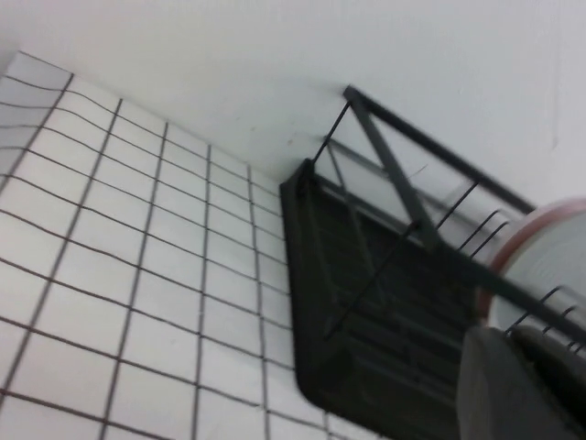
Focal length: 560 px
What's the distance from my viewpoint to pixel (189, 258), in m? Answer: 0.409 m
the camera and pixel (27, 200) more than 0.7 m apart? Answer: No
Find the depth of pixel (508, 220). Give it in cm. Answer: 68.8 cm
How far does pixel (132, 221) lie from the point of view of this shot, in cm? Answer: 40.0 cm
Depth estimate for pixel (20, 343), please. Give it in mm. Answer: 271 mm
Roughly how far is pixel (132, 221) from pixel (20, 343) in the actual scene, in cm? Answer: 14.3 cm
